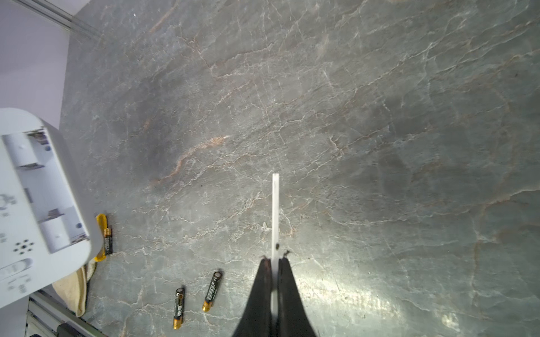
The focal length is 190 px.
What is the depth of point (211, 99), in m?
0.267
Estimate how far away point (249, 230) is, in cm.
21.9
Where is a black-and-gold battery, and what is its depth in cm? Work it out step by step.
Position in the image: (216, 277)
Edges: (205, 311), (218, 271)
Apparent size = √((218 − 205)² + (311 − 271)²) = 42 px
Real size ≈ 4.7 cm
Distance = focal length × real size / apparent size = 190 × 4.7 / 42 = 21.3 cm
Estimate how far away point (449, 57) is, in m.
0.153
